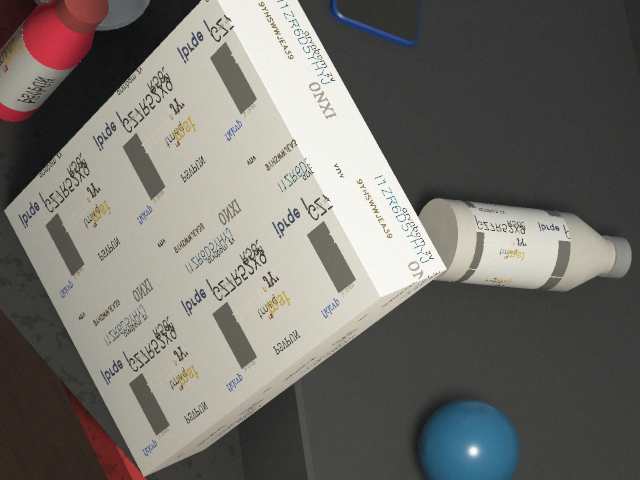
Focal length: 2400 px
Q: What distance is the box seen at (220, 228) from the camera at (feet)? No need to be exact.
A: About 4 feet
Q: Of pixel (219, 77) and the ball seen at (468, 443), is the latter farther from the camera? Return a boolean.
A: True
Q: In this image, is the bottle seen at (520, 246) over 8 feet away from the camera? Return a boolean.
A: False
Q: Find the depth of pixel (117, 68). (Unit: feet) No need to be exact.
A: About 5 feet
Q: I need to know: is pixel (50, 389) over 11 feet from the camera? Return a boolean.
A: False
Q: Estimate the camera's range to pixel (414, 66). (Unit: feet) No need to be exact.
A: About 6 feet
